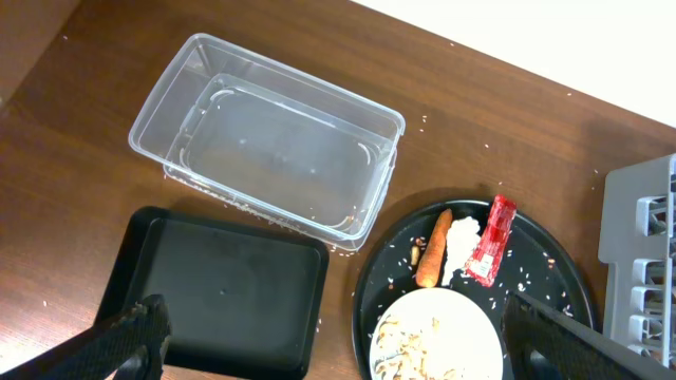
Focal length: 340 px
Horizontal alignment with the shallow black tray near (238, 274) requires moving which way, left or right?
Left.
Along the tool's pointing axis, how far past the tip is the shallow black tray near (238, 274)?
~30.8 cm.
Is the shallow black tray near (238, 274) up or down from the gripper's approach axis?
Down.
